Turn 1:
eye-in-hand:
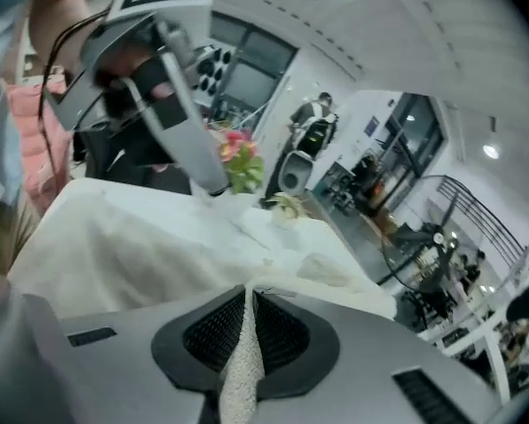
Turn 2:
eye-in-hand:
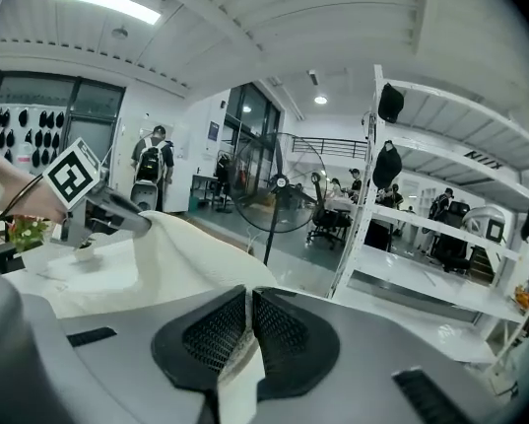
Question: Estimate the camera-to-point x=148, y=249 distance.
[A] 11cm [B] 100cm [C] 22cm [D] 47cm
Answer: [C]

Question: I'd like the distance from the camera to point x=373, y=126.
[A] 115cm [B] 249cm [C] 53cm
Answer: [A]

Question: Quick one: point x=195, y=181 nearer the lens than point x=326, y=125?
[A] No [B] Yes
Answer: [B]

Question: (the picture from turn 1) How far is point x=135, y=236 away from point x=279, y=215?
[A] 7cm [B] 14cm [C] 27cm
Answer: [C]

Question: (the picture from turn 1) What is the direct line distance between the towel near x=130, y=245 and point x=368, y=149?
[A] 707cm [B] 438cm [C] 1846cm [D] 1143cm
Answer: [B]

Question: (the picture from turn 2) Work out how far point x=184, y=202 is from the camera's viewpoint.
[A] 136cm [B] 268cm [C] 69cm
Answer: [B]

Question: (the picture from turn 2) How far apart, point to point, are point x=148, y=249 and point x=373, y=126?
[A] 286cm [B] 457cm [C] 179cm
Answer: [C]

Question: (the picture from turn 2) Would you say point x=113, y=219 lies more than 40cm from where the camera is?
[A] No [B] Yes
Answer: [A]

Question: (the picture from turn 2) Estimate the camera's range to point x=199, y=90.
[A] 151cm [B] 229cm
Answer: [B]

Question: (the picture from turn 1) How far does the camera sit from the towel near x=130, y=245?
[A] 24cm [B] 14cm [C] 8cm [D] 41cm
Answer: [B]

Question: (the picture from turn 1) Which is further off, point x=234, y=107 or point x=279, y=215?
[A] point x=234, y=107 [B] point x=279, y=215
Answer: [A]

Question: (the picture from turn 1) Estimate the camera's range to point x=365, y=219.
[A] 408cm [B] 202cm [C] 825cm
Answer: [A]

